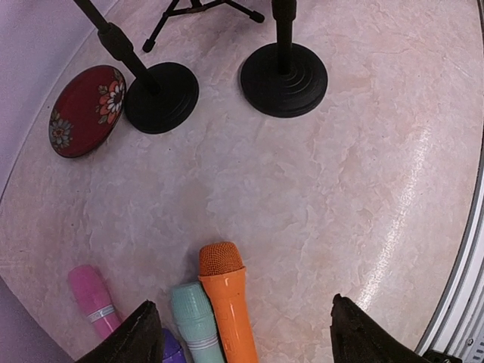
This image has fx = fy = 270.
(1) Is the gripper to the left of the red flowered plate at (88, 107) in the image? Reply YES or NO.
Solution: NO.
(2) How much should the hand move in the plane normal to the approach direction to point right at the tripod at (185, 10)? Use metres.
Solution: Left by 0.090 metres / up by 0.173 metres.
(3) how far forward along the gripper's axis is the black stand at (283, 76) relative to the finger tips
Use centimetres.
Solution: 27.6 centimetres.
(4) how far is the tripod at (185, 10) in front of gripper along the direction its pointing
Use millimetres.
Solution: 379 millimetres.
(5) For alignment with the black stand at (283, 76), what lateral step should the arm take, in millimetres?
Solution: Right by 50 millimetres.
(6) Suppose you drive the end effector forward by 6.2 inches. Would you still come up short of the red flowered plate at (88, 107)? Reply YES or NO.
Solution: YES.
